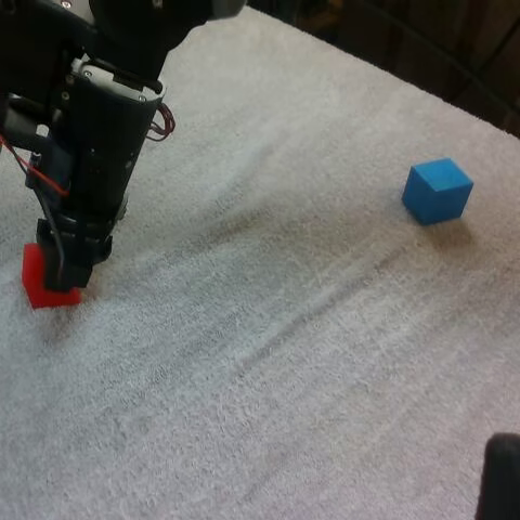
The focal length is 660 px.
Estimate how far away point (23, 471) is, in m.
0.441
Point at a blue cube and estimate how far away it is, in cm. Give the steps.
Position in the image: (439, 189)
Edge pixels: (430, 163), (445, 220)
Size in pixels = sqrt((445 - 430)^2 + (220 - 163)^2) = 59 px
True size ≈ 5.3 cm
Distance from the camera = focal length * true size / size in pixels = 660 * 5.3 / 59 = 59.3 cm
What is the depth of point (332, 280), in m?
0.551
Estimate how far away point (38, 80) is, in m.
0.399
